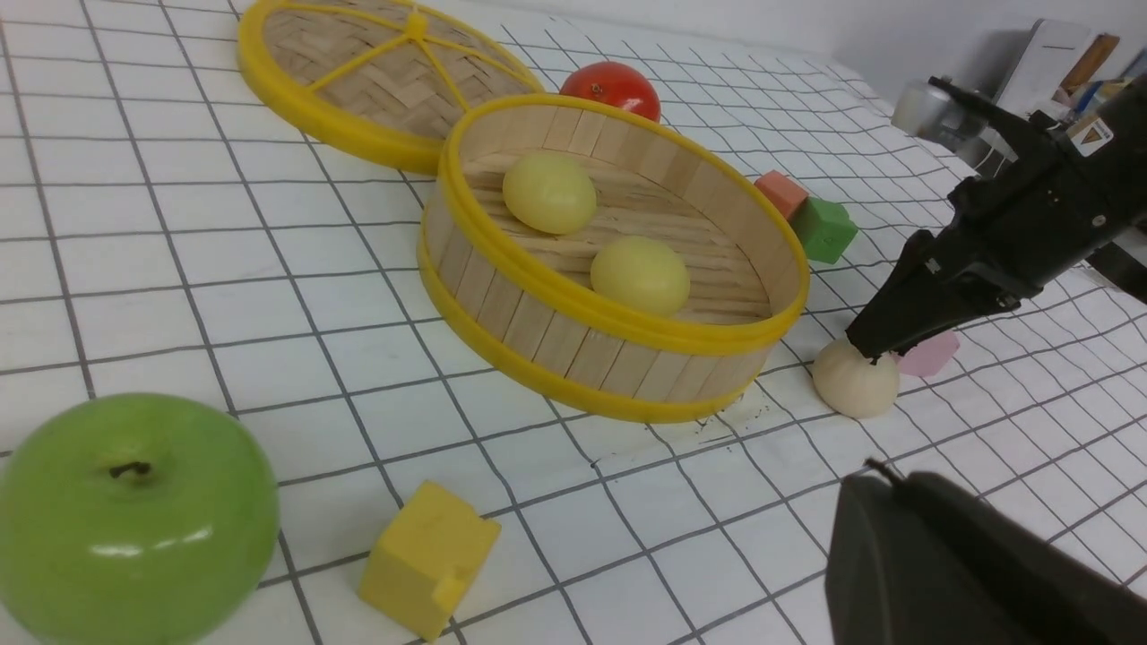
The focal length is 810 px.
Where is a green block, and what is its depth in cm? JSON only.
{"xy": [822, 225], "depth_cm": 60.3}
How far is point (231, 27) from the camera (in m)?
0.559
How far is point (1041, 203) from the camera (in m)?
0.406
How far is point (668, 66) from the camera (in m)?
0.842
